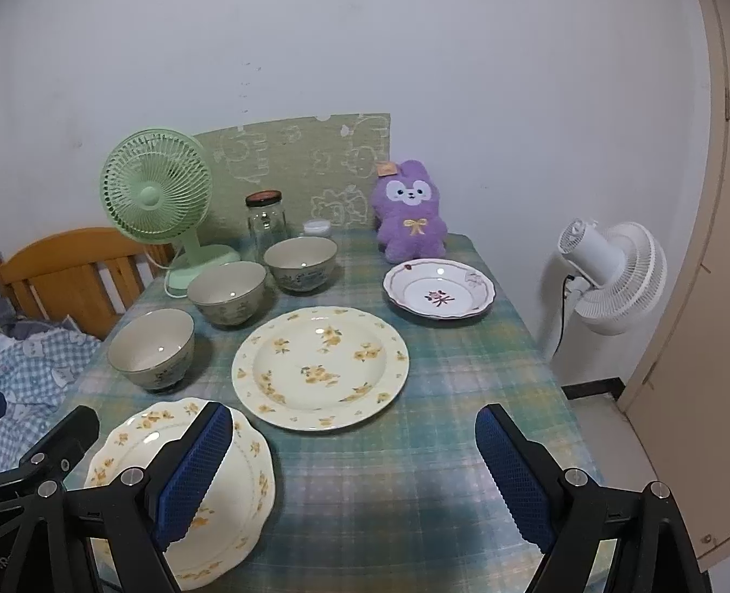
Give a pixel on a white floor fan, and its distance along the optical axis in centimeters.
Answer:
(611, 274), 59.8 centimeters

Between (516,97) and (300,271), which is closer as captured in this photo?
(300,271)

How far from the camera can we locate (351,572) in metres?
0.201

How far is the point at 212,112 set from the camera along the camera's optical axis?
591 mm

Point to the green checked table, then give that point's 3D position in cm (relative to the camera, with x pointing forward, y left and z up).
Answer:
[410, 486], at (27.1, -4.3, -17.4)

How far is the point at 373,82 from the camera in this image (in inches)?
22.97

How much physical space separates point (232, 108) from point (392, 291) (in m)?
0.516

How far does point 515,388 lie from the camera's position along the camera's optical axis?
364 mm

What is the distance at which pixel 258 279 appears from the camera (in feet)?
1.609

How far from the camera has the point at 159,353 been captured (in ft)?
1.280

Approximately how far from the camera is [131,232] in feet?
1.601

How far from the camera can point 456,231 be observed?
0.770 metres

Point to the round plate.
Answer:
(320, 364)

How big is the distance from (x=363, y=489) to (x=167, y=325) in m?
0.328

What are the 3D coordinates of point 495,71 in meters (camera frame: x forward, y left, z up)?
(0.564, -0.285, 0.489)

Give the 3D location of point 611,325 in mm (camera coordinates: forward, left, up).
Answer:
(585, -542, -55)

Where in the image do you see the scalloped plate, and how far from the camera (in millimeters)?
(246, 480), 260 millimeters

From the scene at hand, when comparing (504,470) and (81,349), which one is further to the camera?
(81,349)

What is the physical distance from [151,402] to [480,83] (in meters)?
0.823

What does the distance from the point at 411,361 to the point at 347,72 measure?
1.863 ft

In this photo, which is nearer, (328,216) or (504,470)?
(504,470)
